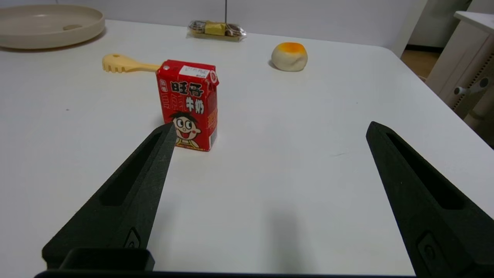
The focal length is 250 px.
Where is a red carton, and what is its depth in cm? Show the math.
Position in the image: (187, 79)
Opposite edges: (161, 104), (216, 106)
Size in the image = sqrt((216 - 161)^2 + (106 - 104)^2) = 55 px
Physical size: about 5.3 cm
Distance = focal length * physical size / size in the image = 250 * 5.3 / 55 = 24.1 cm
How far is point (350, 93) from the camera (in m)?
0.410
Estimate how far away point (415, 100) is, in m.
0.412
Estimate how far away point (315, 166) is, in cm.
27.1
